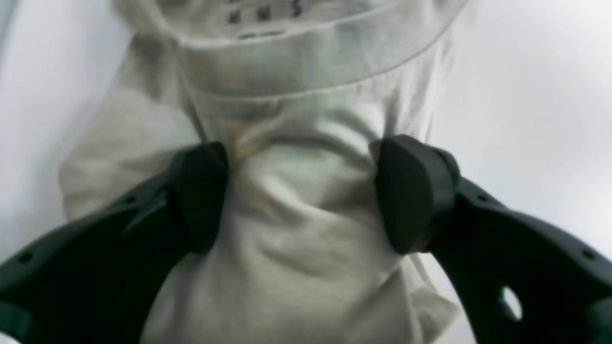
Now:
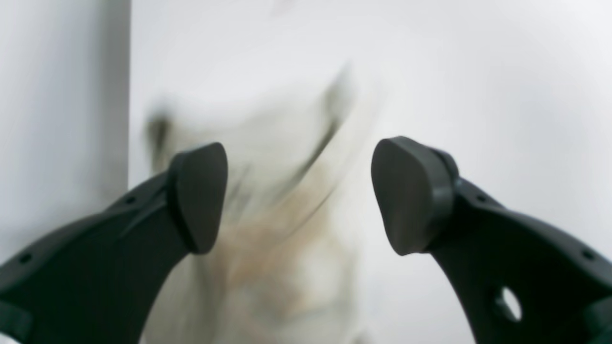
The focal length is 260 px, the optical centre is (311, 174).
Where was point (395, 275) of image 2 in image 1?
hidden
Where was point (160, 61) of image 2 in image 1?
out of view
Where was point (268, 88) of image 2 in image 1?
out of view
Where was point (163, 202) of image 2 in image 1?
on the gripper
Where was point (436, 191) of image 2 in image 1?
on the gripper
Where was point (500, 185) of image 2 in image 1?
[577, 119]
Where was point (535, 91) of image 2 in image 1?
out of view
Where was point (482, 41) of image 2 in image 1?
out of view
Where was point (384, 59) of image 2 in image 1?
out of view
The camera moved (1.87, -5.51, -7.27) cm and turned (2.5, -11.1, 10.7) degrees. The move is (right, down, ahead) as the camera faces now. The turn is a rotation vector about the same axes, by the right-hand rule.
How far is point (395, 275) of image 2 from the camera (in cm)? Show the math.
Match in image 1: hidden, so can't triangulate
Estimated depth ≈ 18.5 cm
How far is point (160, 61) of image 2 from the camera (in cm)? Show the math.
Match in image 1: out of view, so can't triangulate
Estimated depth ≈ 25.8 cm
